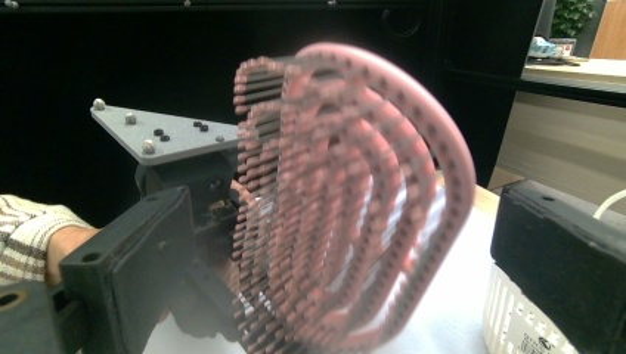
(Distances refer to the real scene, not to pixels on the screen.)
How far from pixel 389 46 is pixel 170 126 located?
148.9 cm

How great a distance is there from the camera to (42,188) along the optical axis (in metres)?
1.096

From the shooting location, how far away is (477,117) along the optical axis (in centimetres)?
130.8

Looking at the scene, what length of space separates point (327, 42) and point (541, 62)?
105.9 cm

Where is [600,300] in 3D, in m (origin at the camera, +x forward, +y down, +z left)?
(0.061, 0.024, -0.055)

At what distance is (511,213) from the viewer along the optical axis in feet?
0.266

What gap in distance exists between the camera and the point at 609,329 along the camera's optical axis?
60 millimetres

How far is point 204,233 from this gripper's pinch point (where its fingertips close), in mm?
100

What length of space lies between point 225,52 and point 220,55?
0.020 metres

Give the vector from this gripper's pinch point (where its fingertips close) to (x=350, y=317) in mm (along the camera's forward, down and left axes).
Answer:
(-5, 41, -4)

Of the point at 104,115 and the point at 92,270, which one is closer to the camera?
the point at 92,270

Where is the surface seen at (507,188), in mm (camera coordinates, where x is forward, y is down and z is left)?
(85, 3, -52)

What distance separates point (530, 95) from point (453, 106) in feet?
1.196

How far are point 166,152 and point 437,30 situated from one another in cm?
147.1

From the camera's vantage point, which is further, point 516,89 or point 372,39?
point 372,39

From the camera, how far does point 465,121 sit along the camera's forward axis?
135.8 cm

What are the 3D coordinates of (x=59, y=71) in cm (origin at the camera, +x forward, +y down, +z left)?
(99.9, -32.9, 79.3)

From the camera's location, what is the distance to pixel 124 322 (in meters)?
0.060

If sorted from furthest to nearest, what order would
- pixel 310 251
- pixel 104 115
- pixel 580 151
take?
1. pixel 580 151
2. pixel 104 115
3. pixel 310 251

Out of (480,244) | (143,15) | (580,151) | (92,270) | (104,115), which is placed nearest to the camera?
(92,270)

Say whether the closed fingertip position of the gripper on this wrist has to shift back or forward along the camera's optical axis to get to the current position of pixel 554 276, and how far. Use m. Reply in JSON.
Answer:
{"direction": "back", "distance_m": 0.042}

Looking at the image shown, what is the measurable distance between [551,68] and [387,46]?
2.261ft

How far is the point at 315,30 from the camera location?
1292 millimetres

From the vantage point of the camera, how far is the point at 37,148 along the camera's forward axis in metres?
1.046

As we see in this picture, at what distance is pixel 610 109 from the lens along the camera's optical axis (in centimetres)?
117.5

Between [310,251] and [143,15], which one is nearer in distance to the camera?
[310,251]

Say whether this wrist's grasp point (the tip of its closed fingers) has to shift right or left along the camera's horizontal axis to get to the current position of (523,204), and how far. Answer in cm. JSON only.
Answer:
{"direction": "right", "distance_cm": 4.3}
